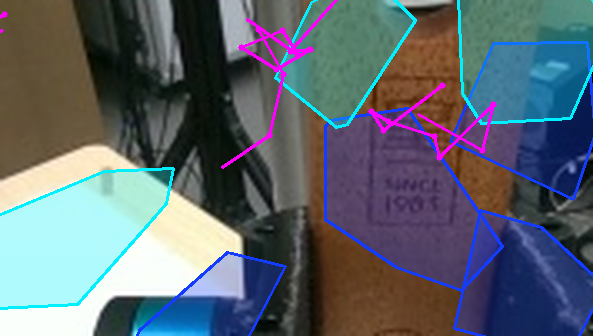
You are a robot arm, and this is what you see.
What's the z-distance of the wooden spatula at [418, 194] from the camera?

The camera is 0.09 m from the wooden spatula at [418, 194].

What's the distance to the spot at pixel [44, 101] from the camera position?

Roughly 2.19 m.

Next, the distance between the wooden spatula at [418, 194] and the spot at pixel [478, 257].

approx 0.01 m

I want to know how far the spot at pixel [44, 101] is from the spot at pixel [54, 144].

Somewhere around 0.14 m.

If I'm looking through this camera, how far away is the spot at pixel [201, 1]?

That's 1.61 m.

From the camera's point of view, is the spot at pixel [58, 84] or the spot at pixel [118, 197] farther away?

It would be the spot at pixel [58, 84].

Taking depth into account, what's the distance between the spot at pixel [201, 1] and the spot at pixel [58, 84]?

~0.78 m

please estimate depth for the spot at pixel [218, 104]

The depth is 1.72 m.

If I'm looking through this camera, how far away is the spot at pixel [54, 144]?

The spot at pixel [54, 144] sits about 2.25 m away.

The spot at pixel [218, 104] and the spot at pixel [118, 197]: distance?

They're about 0.93 m apart.

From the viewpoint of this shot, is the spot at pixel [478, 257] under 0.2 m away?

Yes.

